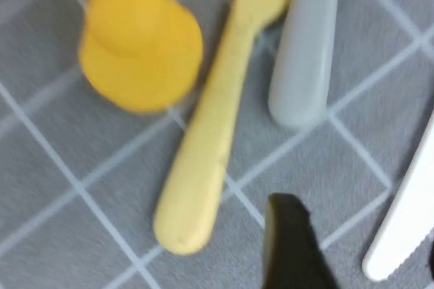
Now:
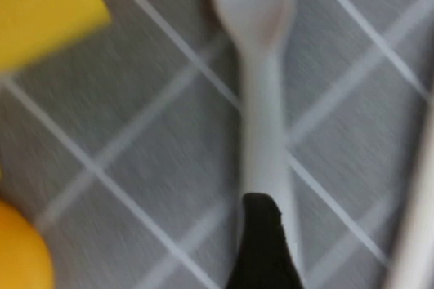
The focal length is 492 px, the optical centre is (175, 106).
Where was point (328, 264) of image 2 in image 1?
[400, 62]
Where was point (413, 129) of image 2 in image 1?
out of view
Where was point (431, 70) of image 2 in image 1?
out of view
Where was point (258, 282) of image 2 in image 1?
on the gripper
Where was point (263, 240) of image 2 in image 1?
on the gripper
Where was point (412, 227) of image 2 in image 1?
out of view
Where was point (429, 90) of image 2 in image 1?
out of view
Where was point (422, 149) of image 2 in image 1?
out of view
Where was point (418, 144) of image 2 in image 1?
out of view
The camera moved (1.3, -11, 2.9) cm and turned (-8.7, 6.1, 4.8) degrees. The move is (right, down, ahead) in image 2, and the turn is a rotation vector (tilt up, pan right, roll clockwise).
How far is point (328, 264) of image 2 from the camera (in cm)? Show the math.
In image 1: (400, 62)
Lens distortion: small
Corrected for the turn = (400, 62) rotated by (8.7, -6.1, -4.8) degrees = (337, -28)
Shift in y = -28 - 264 = -292 px
Pixels from centre = -28 - 106 = -134 px
Depth = (focal length * move down - pixels from centre * move ahead) / shift = (492 * (-11) - (-134) * 2.9) / (-292) = (-5412 - (-388.6)) / (-292) = -5023.4 / (-292) = 17.2 cm
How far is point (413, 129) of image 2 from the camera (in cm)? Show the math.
In image 1: out of view, so can't triangulate
Depth by eye: about 17.2 cm
